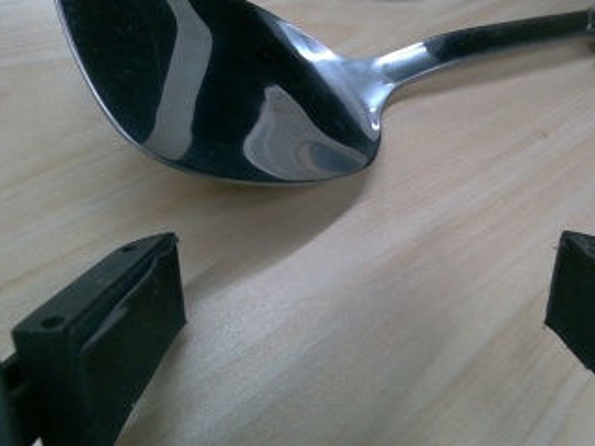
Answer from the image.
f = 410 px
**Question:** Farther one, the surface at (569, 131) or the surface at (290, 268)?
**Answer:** surface at (569, 131)

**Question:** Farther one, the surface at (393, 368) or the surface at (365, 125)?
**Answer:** surface at (365, 125)

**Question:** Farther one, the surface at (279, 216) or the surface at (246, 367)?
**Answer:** surface at (279, 216)

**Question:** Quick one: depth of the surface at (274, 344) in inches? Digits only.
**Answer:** 4.2

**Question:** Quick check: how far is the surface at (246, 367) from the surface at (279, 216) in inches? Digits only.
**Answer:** 1.8

